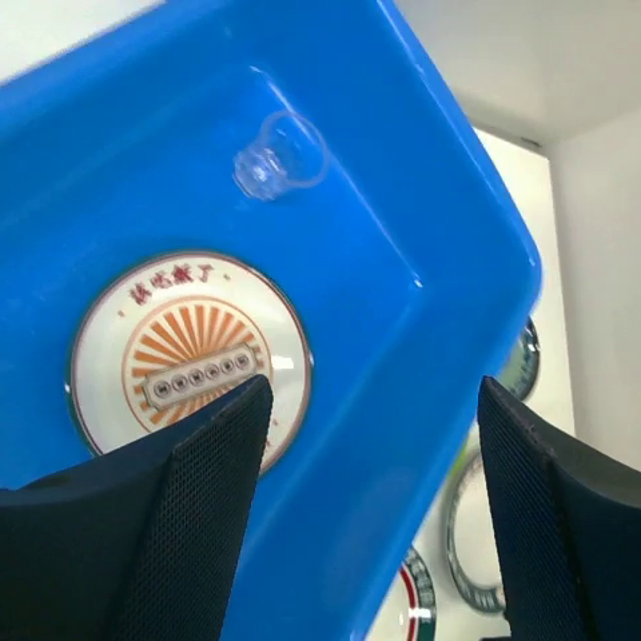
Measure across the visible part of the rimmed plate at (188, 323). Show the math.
Actual size ~ 18.9 cm
Edges: (74, 343), (310, 369)
Size in pixels = sqrt((310 - 74)**2 + (369 - 343)**2) = 237 px
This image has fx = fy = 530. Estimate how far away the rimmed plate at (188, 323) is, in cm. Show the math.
Depth = focal length * actual size / size in pixels = 530 * 18.9 / 237 = 42.3 cm
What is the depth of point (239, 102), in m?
0.48
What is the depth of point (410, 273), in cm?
59.9
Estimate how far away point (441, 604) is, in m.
0.59
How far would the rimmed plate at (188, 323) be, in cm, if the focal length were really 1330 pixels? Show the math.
Depth = focal length * actual size / size in pixels = 1330 * 18.9 / 237 = 106.1 cm
